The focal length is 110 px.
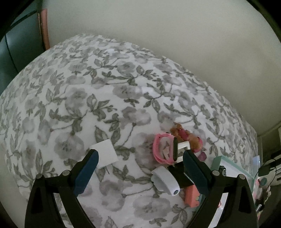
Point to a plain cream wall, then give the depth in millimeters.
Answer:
(175, 35), 322 millimeters

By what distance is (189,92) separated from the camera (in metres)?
0.314

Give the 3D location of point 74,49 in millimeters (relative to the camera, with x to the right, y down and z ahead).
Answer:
(-288, -312, 333)

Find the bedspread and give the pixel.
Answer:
(87,84)

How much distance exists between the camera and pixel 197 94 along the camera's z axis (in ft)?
1.053

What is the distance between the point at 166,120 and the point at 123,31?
0.485m

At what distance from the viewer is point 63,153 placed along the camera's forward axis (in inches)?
6.57

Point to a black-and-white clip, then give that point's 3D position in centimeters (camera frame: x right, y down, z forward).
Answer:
(180, 149), at (7.9, 5.6, 19.4)

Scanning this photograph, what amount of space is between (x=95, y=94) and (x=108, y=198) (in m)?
0.225

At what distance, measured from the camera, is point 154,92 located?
0.914 ft

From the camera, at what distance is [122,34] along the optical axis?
40.5 cm

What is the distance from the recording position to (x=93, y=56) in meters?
0.319

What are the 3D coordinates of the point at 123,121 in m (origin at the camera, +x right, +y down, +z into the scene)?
(-0.035, 0.002, 0.227)

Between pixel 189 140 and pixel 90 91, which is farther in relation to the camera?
pixel 90 91

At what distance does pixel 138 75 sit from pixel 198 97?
20.6 cm

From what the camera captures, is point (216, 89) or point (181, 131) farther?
point (216, 89)

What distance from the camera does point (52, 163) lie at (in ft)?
0.496

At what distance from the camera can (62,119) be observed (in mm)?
196

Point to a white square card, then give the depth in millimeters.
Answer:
(106, 153), 166 millimeters

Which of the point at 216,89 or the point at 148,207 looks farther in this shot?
the point at 216,89

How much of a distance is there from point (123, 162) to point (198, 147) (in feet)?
0.499
